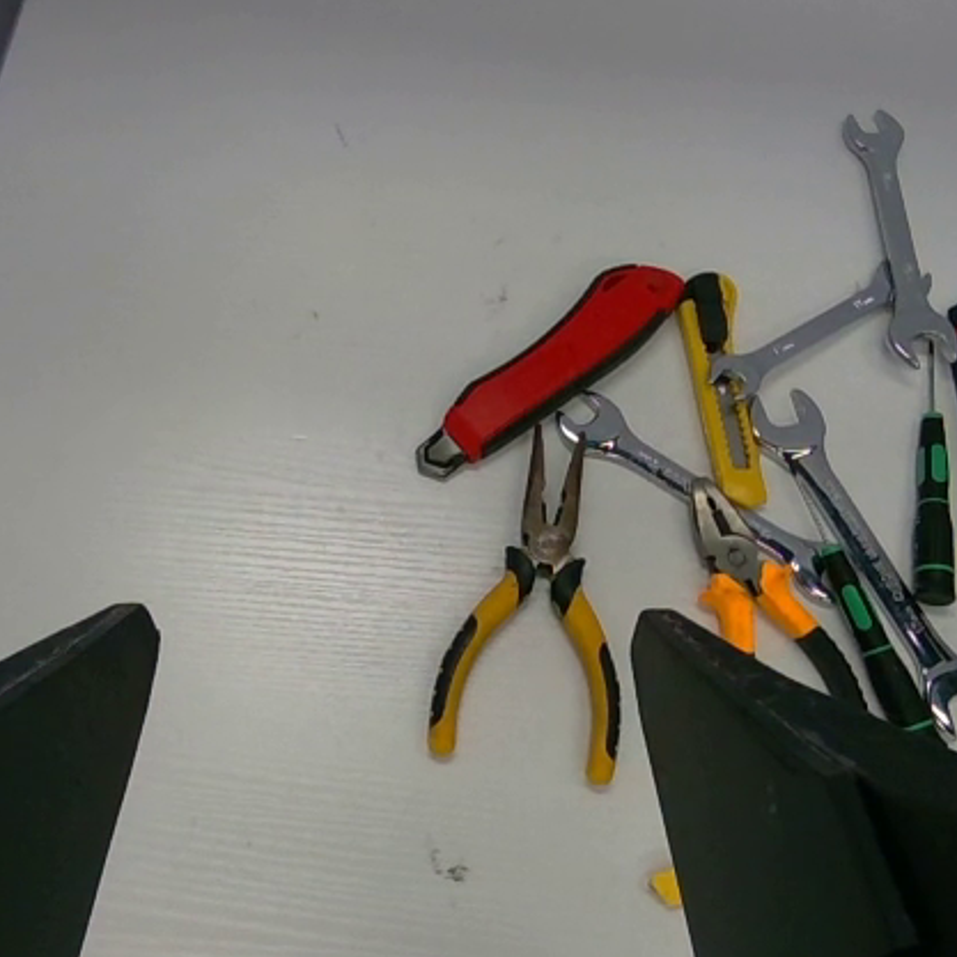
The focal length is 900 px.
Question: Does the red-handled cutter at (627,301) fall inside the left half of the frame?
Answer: no

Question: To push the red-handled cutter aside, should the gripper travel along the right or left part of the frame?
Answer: right

